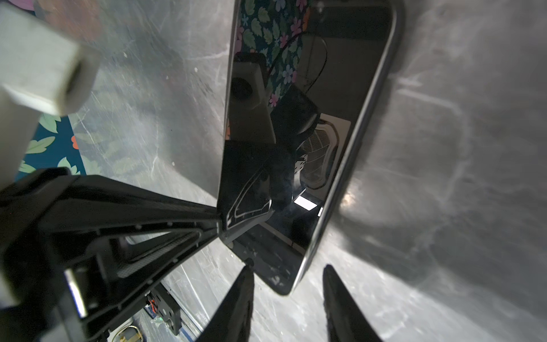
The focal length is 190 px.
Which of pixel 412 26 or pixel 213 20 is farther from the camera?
pixel 213 20

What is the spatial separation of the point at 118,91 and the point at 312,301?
271mm

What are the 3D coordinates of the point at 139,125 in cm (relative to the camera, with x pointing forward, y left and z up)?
(20.5, 15.7, 4.0)

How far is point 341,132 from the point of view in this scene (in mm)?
84

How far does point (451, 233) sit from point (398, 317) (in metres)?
0.05

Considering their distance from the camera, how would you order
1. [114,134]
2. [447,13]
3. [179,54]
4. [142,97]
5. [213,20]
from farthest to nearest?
[114,134] → [142,97] → [179,54] → [213,20] → [447,13]

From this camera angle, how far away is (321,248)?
114 mm

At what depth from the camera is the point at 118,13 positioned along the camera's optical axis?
0.17m

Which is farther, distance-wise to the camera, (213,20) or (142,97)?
(142,97)

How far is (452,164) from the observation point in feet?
0.23

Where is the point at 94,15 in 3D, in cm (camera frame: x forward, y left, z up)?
(19.4, 19.3, 14.1)

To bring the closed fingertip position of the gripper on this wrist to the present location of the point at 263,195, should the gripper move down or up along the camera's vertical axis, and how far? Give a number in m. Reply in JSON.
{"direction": "up", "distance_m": 0.034}

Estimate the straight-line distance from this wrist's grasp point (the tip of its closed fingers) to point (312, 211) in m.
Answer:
0.03

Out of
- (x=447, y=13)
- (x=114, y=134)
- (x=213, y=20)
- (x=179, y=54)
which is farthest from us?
(x=114, y=134)

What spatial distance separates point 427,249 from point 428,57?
72mm

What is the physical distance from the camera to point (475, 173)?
0.222 ft

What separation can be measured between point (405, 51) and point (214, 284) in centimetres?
24.6

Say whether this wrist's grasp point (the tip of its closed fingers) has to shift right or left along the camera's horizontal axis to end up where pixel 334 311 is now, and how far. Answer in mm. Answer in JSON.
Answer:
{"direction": "right", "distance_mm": 19}

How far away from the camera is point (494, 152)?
64mm

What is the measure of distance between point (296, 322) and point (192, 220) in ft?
0.36

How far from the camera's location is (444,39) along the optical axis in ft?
0.21

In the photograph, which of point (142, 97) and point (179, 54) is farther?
point (142, 97)

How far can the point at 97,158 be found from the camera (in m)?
0.33

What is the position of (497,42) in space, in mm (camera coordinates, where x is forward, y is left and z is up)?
(57, -63, 34)

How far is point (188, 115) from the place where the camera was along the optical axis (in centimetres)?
15.2

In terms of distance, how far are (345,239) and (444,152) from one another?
0.06 meters

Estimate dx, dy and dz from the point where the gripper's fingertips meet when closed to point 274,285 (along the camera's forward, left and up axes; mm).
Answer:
(30, 6, -22)
